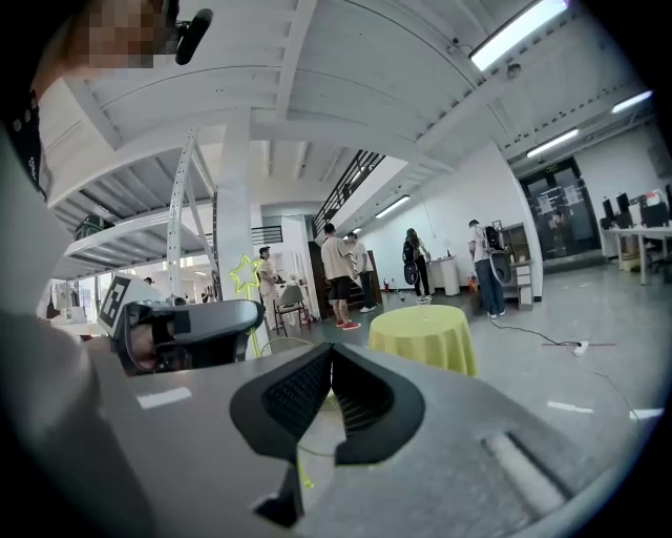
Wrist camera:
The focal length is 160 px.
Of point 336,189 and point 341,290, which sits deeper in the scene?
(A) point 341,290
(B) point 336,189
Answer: B
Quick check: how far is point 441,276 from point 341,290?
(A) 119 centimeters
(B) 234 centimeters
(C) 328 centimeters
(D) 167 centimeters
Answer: B
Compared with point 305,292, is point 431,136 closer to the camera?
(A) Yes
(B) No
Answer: A
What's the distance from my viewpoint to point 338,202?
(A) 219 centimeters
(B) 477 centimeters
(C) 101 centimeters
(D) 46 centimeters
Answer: B
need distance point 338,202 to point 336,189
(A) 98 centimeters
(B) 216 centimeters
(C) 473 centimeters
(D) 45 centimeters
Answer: D
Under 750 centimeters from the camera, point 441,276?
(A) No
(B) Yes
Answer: B
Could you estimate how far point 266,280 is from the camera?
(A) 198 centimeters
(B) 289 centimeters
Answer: B
